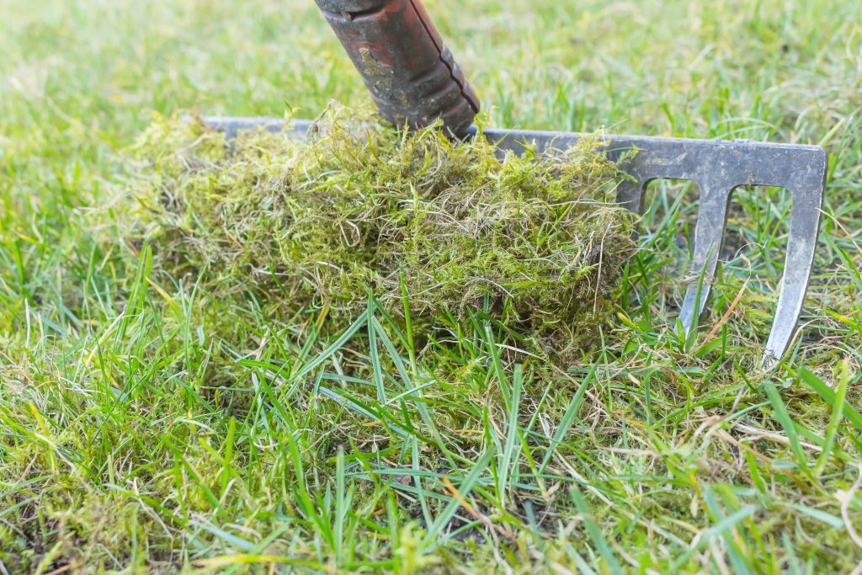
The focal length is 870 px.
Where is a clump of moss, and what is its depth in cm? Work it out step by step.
Pixel: (386, 221)
Edges: (135, 194), (627, 249)
Size in pixels = sqrt((627 - 135)^2 + (249 - 194)^2) = 495 px
Real size ≈ 17.2 cm
Depth = focal length * real size / size in pixels = 870 * 17.2 / 495 = 30.2 cm
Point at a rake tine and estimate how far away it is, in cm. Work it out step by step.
Pixel: (795, 264)
Edges: (774, 366), (823, 159)
Size in pixels = sqrt((823 - 774)^2 + (366 - 159)^2) = 213 px
Real size ≈ 6.9 cm
Depth = focal length * real size / size in pixels = 870 * 6.9 / 213 = 28.2 cm
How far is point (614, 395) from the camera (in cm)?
27.8
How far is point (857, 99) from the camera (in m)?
0.353
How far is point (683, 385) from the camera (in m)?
0.269
